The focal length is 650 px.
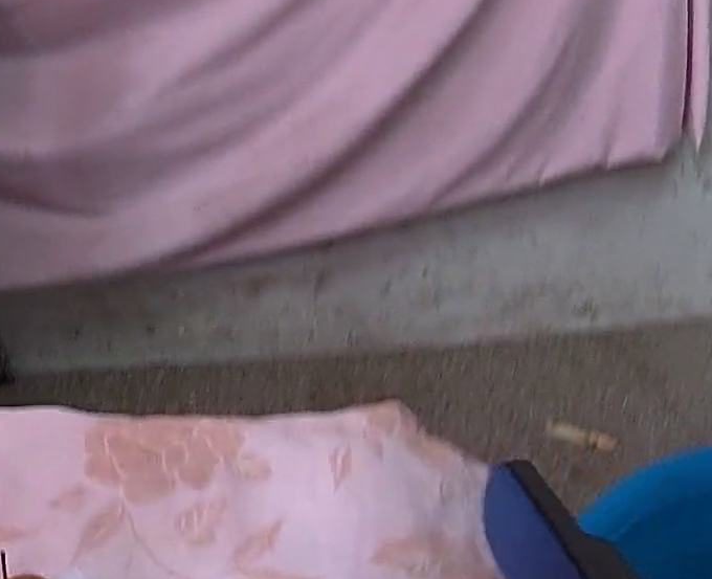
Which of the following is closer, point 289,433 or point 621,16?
point 289,433

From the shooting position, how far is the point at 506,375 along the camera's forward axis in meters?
1.123

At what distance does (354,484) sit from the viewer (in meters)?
0.236

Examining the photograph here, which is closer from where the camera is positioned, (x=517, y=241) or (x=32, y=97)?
(x=32, y=97)

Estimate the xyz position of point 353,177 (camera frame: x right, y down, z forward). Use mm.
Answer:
(-2, -167, 956)

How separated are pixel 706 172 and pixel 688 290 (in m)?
0.258

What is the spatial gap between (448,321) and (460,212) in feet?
0.697

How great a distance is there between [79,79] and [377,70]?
42.7 centimetres

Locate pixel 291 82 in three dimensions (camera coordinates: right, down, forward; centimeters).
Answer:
(-8.4, -29.5, 88.3)

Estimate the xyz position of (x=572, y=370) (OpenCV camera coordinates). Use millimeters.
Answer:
(404, 144, 1138)

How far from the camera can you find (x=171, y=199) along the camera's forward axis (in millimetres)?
917

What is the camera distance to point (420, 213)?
1005mm

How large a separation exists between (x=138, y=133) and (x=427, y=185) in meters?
0.438

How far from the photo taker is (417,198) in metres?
0.985

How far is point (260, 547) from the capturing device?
20.7 centimetres

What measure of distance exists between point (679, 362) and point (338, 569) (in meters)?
1.157

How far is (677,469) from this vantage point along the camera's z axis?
0.285m

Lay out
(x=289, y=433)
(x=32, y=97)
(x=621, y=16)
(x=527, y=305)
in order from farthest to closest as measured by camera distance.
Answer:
(x=527, y=305) → (x=621, y=16) → (x=32, y=97) → (x=289, y=433)

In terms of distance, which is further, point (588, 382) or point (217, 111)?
point (588, 382)

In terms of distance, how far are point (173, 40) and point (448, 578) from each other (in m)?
0.816

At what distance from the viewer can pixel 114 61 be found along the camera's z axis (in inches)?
32.37

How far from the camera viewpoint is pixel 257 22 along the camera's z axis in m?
0.834

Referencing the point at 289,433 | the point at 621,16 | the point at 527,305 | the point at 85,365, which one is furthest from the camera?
the point at 527,305
